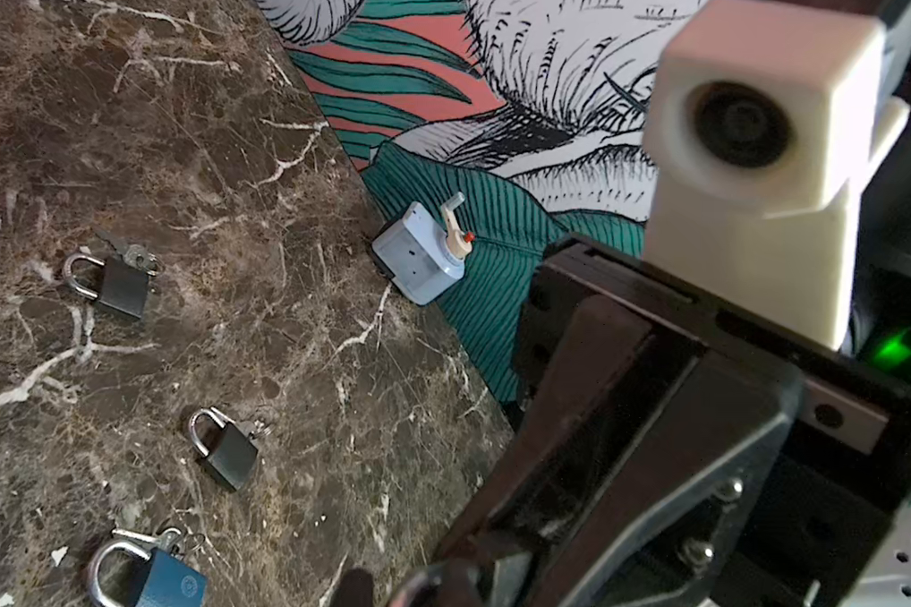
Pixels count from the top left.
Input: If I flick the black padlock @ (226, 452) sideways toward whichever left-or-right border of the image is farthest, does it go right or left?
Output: Right.
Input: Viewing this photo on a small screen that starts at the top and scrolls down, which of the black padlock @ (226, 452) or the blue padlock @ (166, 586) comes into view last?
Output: The blue padlock.
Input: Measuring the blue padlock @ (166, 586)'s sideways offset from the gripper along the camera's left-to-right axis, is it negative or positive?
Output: Negative.
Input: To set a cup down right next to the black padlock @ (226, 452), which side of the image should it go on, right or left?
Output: Left.
